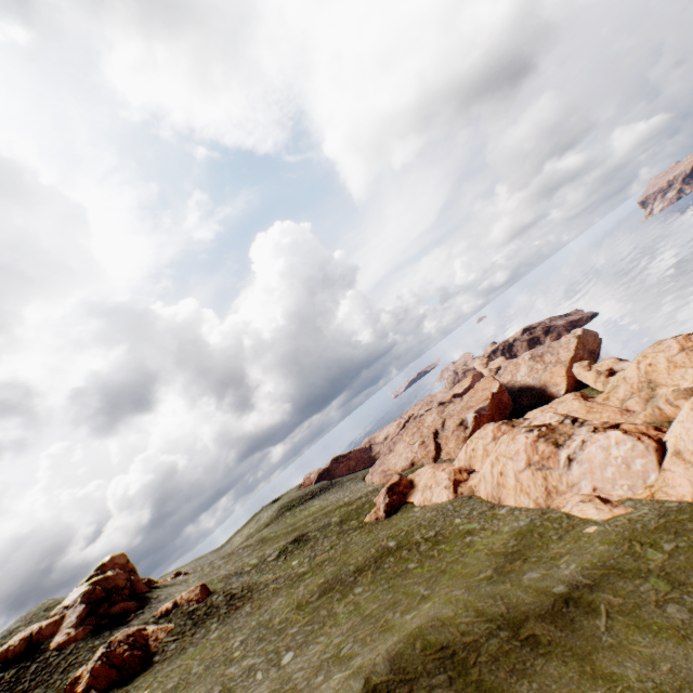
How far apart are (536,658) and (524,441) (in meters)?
23.5

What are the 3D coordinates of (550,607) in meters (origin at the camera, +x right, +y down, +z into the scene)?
(9.55, 12.24, 16.22)

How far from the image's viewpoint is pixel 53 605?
40.1 meters

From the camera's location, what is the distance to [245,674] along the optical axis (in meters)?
23.3

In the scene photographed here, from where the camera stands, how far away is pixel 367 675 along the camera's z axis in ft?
49.1

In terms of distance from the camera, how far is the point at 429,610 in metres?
19.8

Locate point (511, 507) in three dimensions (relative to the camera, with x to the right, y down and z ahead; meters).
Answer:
(15.86, 15.44, 33.28)

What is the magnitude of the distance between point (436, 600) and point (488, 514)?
1530 cm

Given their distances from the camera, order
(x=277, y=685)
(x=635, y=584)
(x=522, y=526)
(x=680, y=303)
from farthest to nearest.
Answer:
1. (x=680, y=303)
2. (x=522, y=526)
3. (x=277, y=685)
4. (x=635, y=584)

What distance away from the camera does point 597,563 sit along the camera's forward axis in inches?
746

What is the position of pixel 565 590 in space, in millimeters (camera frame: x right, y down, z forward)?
(10936, 12178, 17281)

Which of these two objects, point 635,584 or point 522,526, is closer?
point 635,584

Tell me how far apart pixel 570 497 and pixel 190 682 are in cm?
3268

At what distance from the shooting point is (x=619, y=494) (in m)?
26.5

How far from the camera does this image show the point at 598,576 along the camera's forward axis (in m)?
17.6

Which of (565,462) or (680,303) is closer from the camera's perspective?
(565,462)

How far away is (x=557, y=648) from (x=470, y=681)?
3866 mm

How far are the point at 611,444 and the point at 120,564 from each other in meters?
64.0

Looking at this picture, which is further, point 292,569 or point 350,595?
point 292,569

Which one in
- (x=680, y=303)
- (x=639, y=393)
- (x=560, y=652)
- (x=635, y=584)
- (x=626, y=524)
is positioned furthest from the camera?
(x=680, y=303)

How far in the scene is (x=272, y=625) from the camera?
2928 cm

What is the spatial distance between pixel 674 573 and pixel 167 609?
142 feet

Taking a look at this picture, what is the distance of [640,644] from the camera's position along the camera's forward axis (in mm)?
13008
